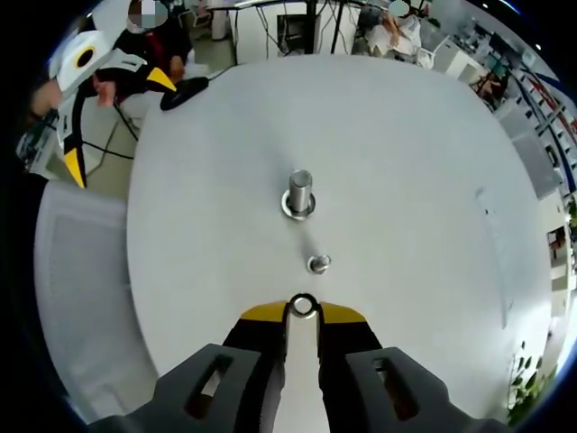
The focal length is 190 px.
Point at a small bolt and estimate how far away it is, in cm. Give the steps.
Pixel: (317, 263)
Edges: (306, 264), (330, 264)
Size in the image = 330 − 306 = 24 px
Physical size ≈ 2.5 cm
Depth = focal length × physical size ÷ size in the image = 190 × 2.5 ÷ 24 = 19.8 cm
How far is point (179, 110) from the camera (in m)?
0.273
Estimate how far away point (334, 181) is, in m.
0.226
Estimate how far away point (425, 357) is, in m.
0.156
